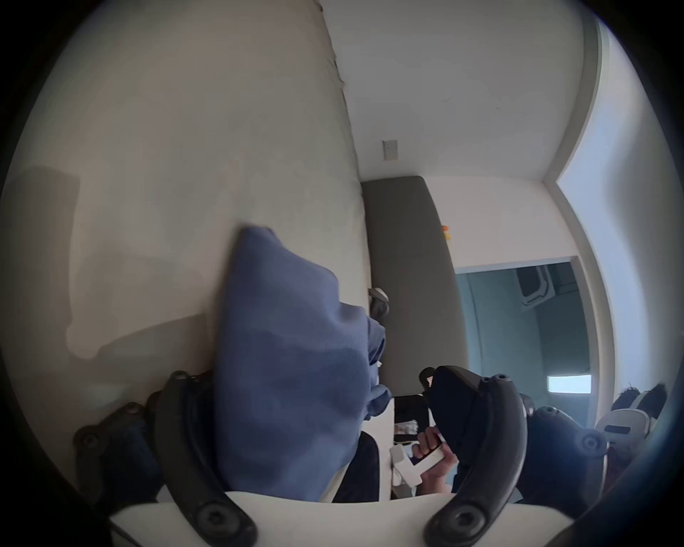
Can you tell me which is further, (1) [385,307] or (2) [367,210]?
(2) [367,210]

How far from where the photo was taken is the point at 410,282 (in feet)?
3.499

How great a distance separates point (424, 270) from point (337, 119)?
868mm

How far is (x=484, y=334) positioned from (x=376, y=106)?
4545 mm

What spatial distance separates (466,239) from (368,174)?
0.881m

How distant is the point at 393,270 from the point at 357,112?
1006 mm

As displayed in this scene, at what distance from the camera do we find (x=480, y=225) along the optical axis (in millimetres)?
1188

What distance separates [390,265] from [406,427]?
944mm

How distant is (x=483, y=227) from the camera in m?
1.175

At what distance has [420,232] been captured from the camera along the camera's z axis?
1187 millimetres

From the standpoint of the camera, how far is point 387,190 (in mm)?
1400

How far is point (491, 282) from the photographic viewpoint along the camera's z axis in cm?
400.2

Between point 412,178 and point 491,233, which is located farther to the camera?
point 412,178

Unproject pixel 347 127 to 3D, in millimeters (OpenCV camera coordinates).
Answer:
(23, -727, 833)

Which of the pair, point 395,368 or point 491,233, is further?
point 491,233

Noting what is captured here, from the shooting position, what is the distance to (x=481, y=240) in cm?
114.1

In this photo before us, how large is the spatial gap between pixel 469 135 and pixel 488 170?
43.5 cm

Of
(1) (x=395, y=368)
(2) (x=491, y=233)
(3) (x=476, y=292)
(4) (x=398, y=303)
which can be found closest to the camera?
(1) (x=395, y=368)

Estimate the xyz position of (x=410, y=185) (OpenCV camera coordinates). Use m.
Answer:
(0.518, -0.678, 1.384)

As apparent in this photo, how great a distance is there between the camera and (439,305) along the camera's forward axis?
97.6 cm

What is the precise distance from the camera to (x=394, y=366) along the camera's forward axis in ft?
2.949

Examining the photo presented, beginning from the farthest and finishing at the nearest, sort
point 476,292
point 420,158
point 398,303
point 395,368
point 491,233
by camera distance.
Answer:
point 476,292 > point 420,158 > point 491,233 > point 398,303 > point 395,368

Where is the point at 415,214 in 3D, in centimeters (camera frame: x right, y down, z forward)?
(48.5, -39.9, 125.5)
